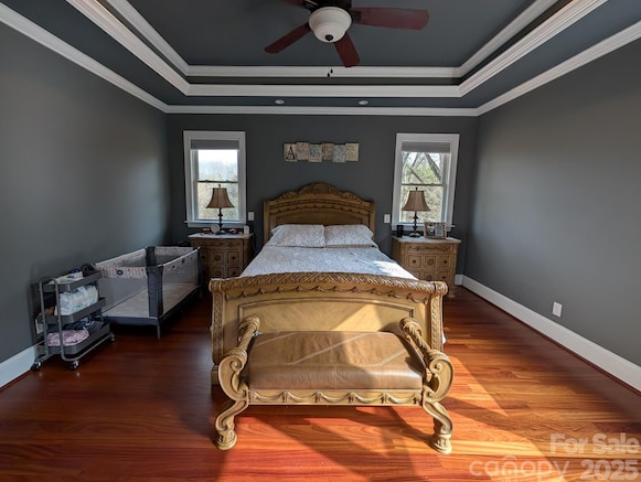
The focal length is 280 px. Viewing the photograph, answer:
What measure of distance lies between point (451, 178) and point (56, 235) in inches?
186

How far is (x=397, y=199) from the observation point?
4.29 metres

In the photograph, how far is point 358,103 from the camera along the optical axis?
3.75 meters

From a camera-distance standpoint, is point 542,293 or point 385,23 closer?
point 385,23

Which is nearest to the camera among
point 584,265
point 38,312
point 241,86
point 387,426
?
point 387,426

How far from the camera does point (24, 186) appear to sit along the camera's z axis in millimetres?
2075

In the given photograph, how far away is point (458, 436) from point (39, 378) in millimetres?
2931

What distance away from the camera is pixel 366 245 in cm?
361

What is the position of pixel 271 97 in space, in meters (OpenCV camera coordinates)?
(-0.63, -1.84, 3.56)

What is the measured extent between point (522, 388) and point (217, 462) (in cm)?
212

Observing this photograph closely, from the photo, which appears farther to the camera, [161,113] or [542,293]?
[161,113]

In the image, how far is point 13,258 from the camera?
79.4 inches

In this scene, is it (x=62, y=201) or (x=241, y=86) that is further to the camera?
(x=241, y=86)

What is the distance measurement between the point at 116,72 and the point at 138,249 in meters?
2.01

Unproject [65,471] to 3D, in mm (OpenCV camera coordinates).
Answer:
(-1281, 1153, 1416)

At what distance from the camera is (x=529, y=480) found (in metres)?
1.50

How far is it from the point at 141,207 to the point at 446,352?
3845 mm

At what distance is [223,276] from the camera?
3938mm

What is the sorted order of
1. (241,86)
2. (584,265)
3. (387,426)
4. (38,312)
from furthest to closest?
(241,86) → (584,265) → (38,312) → (387,426)

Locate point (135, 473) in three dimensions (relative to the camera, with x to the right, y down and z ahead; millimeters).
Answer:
(-929, 1160, 1423)

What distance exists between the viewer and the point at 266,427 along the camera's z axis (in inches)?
68.9

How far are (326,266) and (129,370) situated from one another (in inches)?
70.6

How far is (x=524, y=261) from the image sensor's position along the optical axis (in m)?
3.28
